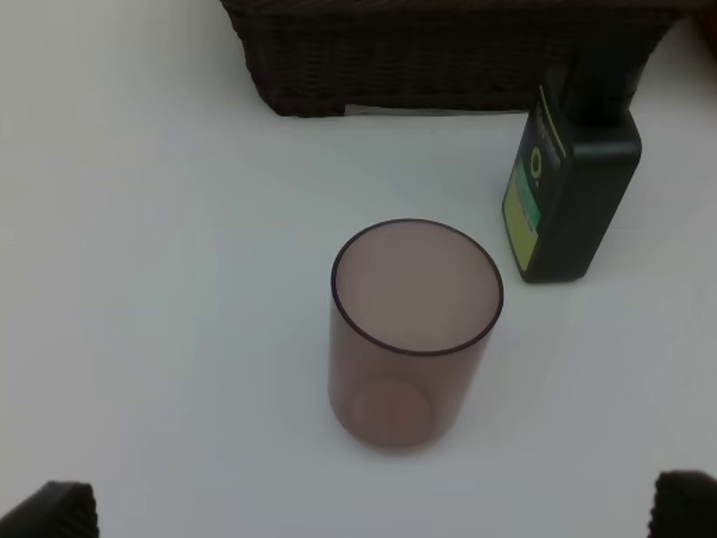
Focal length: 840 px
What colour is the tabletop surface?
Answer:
The tabletop surface is white.
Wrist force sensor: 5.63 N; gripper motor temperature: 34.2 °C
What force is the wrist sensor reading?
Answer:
The wrist force sensor reads 5.63 N.
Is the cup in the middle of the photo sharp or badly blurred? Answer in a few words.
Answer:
Fairly sharp, not badly blurred.
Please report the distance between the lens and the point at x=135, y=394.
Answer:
Roughly 16.2in.
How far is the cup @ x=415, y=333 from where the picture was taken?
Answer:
Roughly 15.8in.
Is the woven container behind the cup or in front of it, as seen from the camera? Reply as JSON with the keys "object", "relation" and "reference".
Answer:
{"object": "woven container", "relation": "behind", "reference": "cup"}
